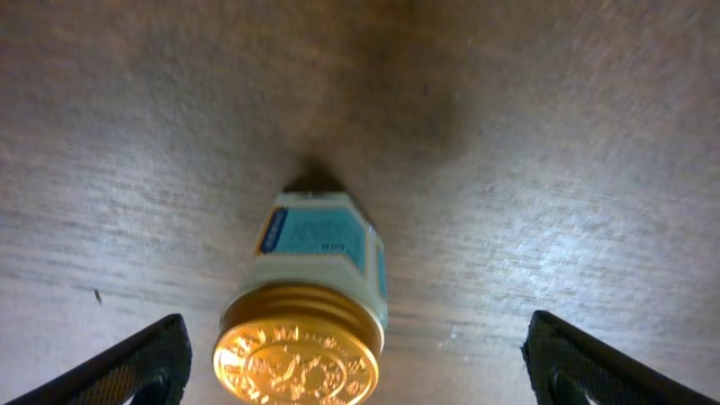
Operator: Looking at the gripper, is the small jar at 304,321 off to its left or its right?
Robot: Left
